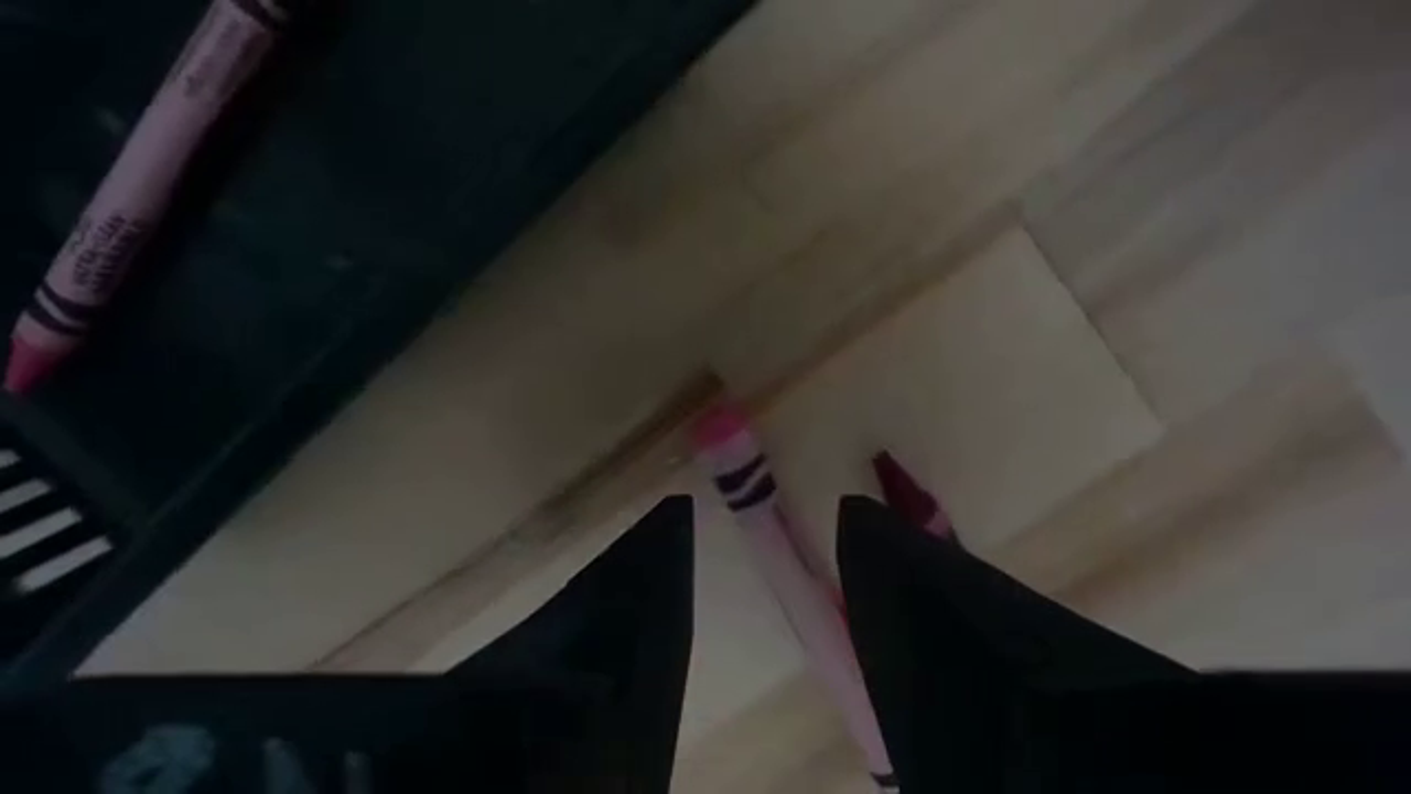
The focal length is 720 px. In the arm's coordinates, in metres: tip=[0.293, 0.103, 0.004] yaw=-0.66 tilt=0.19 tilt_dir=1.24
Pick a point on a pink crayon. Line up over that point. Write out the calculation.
Pink crayon: at (761, 541)
Where the gripper would land: (775, 508)
Error right in the picture ≈ -0.001 m
Error up in the picture ≈ -0.006 m
Picture right, in the arm's axes = (cos(yaw), sin(yaw)) = (cos(-0.66), sin(-0.66)) = (0.790, -0.613)
Picture up, in the arm's axes = (-sin(yaw), cos(yaw)) = (0.613, 0.790)
Move = error right · picture right + error up · picture up = -0.001 · (0.790, -0.613) + (-0.006) · (0.613, 0.790) = (-0.004, -0.004) m
Goal = tip + move = (0.293, 0.103) + (-0.004, -0.004) = (0.289, 0.099) m
Length of the move = √((-0.004)² + (-0.004)²) = 0.006 m
Lined up already (within 0.02 m)? 0.006 < 0.02, so yes
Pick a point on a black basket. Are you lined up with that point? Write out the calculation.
Black basket: at (334, 265)
Where the gripper would land: (775, 508)
Error right in the picture ≈ -0.072 m
Error up in the picture ≈ 0.040 m
Picture right, in the arm's axes = (cos(yaw), sin(yaw)) = (cos(-0.66), sin(-0.66)) = (0.790, -0.613)
Picture up, in the arm's axes = (-sin(yaw), cos(yaw)) = (0.613, 0.790)
Move = error right · picture right + error up · picture up = -0.072 · (0.790, -0.613) + 0.040 · (0.613, 0.790) = (-0.032, 0.076) m
Goal = tip + move = (0.293, 0.103) + (-0.032, 0.076) = (0.261, 0.179) m
Length of the move = √((-0.032)² + 0.076²) = 0.082 m
Lined up (within 0.02 m)? 0.082 ≥ 0.02, so no
